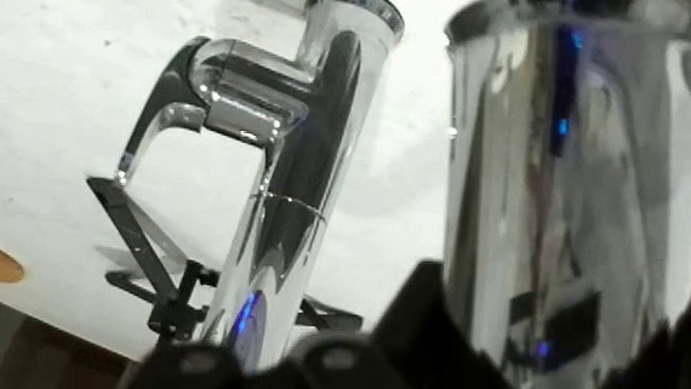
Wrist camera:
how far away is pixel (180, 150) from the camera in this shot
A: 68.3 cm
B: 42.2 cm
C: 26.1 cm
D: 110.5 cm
A
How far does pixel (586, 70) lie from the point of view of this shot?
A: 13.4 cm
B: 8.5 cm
A
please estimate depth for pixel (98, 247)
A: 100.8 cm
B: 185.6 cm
A
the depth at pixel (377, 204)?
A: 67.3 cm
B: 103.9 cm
A
